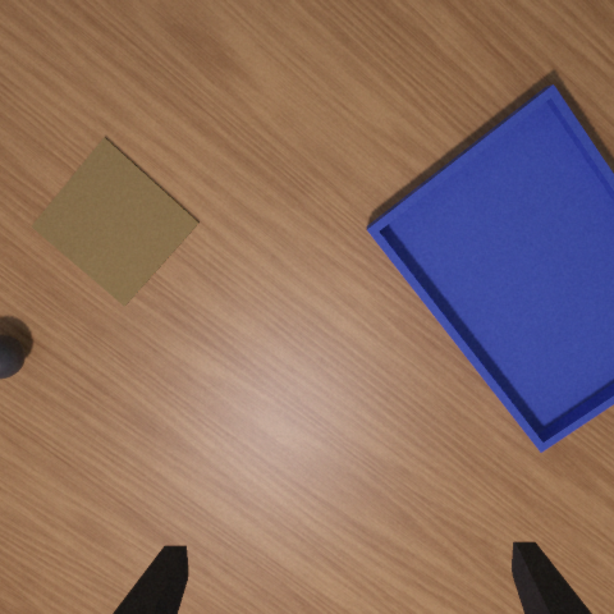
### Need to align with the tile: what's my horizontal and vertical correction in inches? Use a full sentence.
The in-plane displacement between the gripper axis and the tile amounts to 5.4 inches to the left and 1.1 inches up.

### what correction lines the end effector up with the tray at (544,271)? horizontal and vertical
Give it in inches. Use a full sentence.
The sideways and vertical offset from the gripper's axis to the tray is 4.6 inches to the right and 0.0 inches up.

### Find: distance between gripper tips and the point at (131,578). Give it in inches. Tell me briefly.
Distance from the fingertips to the point at (131,578): 14.8 inches.

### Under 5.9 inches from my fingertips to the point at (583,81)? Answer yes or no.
no

